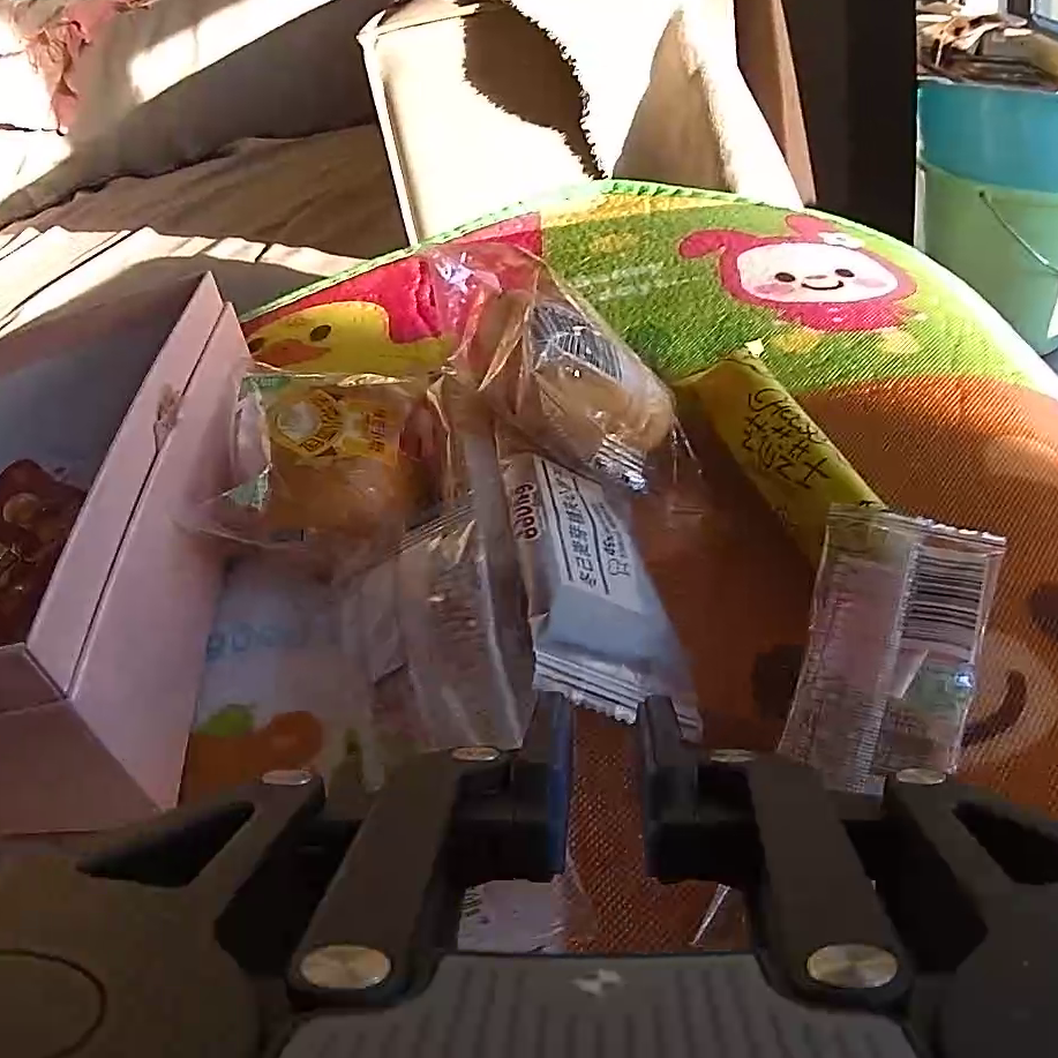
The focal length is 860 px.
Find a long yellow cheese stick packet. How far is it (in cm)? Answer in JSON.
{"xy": [789, 457], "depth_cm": 24.2}
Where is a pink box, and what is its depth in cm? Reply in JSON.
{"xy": [65, 728], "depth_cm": 16.3}
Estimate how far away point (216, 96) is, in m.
1.085
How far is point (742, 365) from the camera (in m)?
0.277
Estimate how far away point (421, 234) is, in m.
0.649
